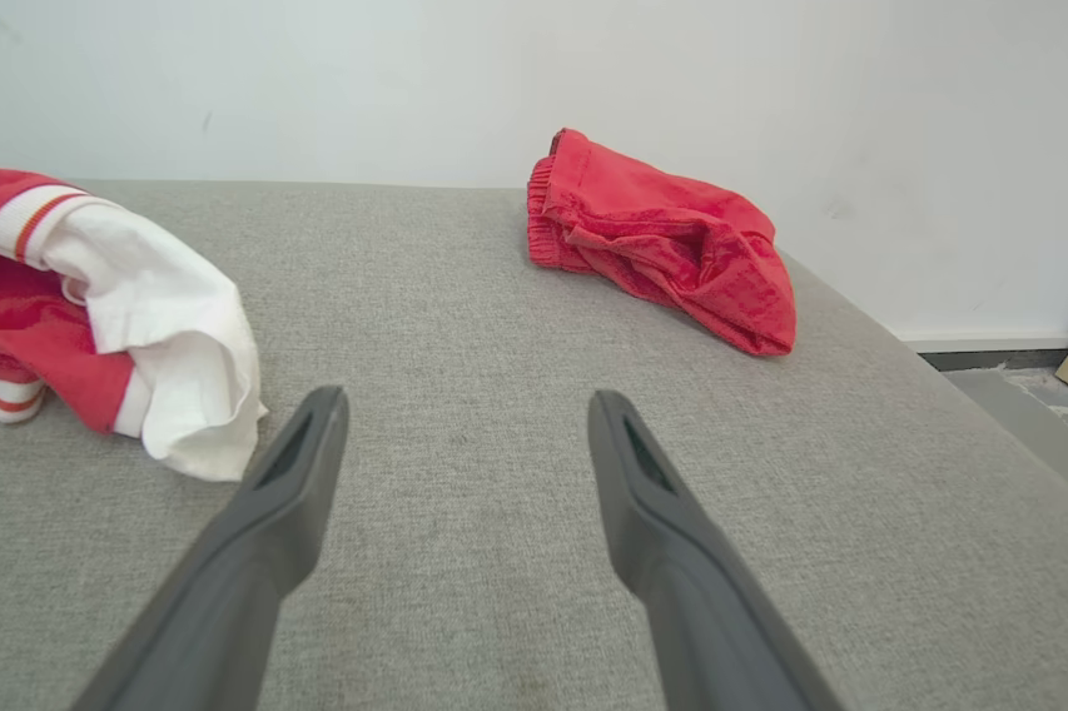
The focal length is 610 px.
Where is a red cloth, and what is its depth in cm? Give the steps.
Position in the image: (635, 224)
Edges: (529, 184), (791, 293)
Apparent size = sqrt((791 - 529)^2 + (293 - 184)^2) = 284 px
True size: about 15.0 cm
Distance = focal length * true size / apparent size = 610 * 15.0 / 284 = 32.2 cm
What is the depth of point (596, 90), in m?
0.629
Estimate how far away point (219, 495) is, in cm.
19.9
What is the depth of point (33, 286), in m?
0.214
